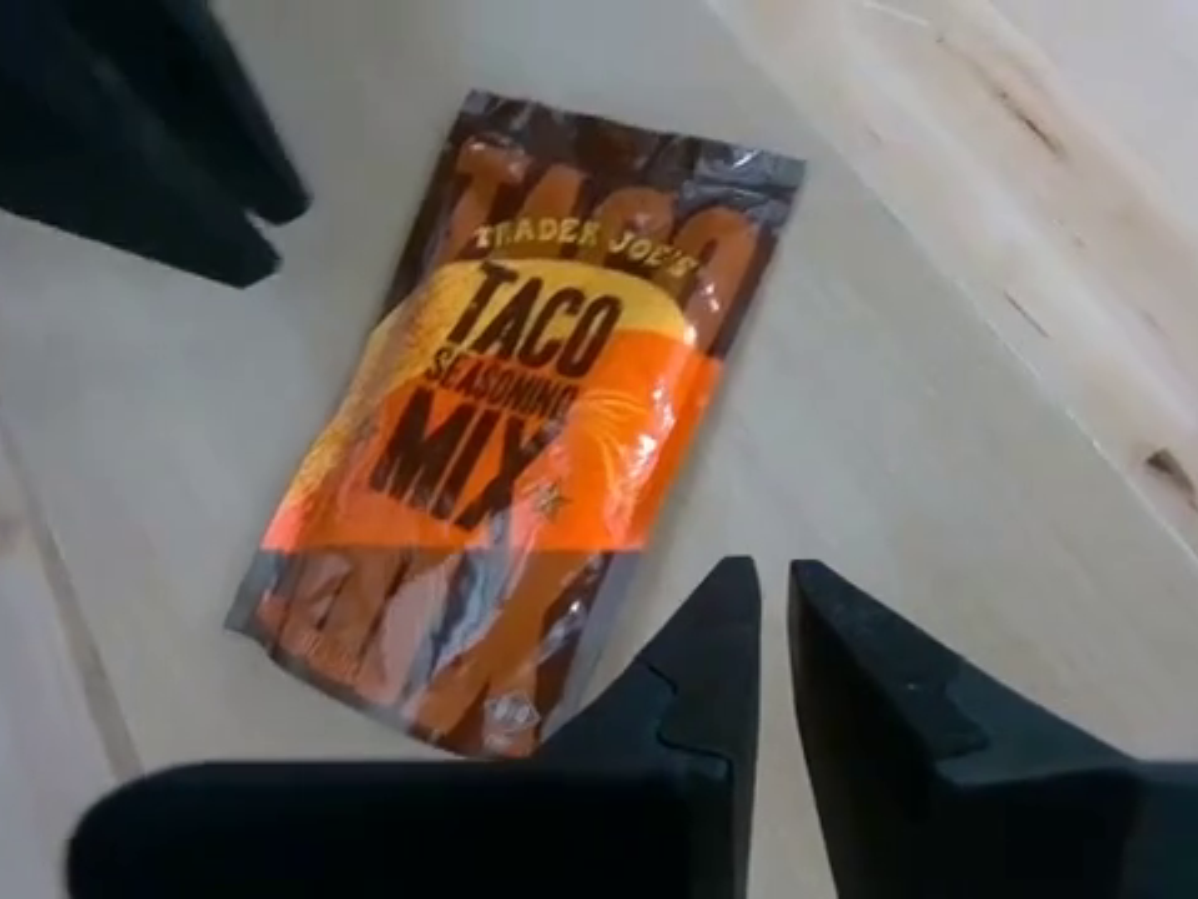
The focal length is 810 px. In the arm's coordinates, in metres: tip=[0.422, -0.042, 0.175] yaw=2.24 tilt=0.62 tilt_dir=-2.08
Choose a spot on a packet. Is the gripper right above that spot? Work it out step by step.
Packet: pixel (460, 528)
Where the gripper would land: (811, 600)
Gap right in the picture ≈ -0.061 m
Gap up in the picture ≈ 0.012 m
Picture right, in the arm's axes = (cos(yaw), sin(yaw)) = (cos(2.24), sin(2.24)) = (-0.620, 0.784)
Picture up, in the arm's axes = (-sin(yaw), cos(yaw)) = (-0.784, -0.620)
Move = gap right × picture right + gap up × picture up = -0.061 × (-0.620, 0.784) + 0.012 × (-0.784, -0.620) = (0.028, -0.055) m
Target = tip + move = (0.422, -0.042) + (0.028, -0.055) = (0.450, -0.097) m
Distance to move = √(0.028² + (-0.055)²) = 0.062 m
Lined up (within 0.02 m)? 0.062 ≥ 0.02, so no
